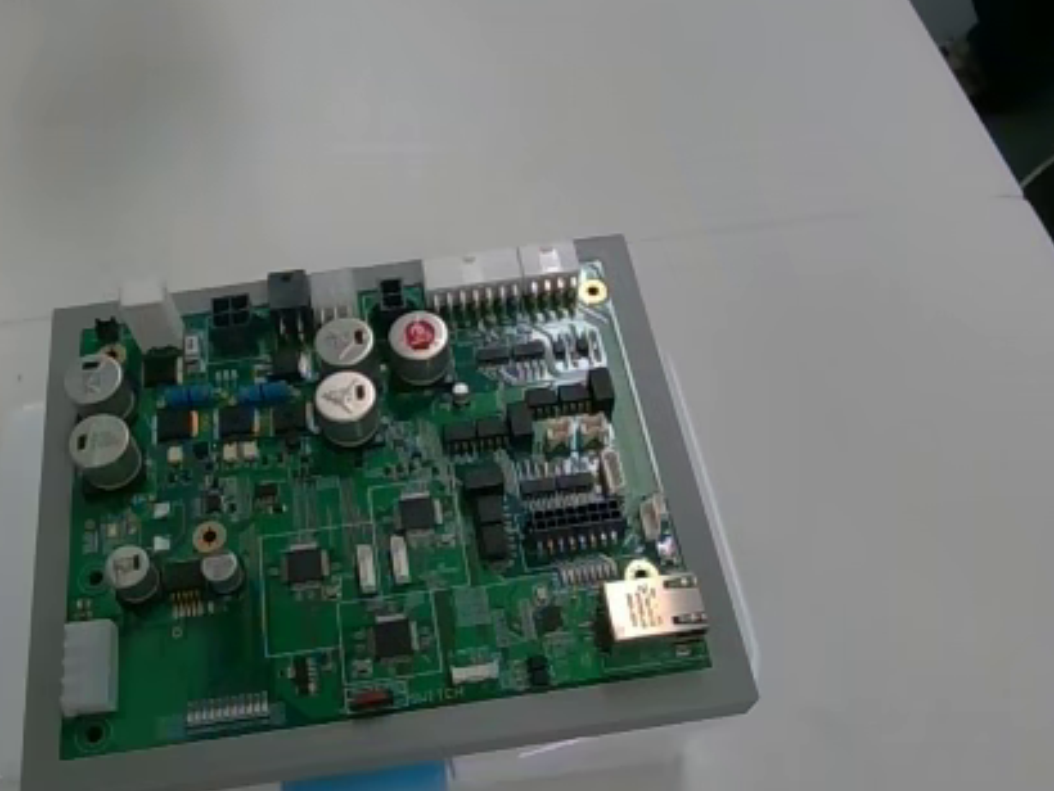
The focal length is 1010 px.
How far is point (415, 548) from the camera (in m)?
0.284
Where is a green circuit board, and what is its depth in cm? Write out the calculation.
Pixel: (505, 517)
Endpoints: (70, 530), (655, 462)
Span in the image = sqrt((655 - 70)^2 + (530 - 462)^2) = 589 px
Actual span: about 17.0 cm
Distance = focal length * actual span / span in the image = 1010 * 17.0 / 589 = 29.2 cm
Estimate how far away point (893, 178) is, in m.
0.538
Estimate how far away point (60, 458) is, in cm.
30.1
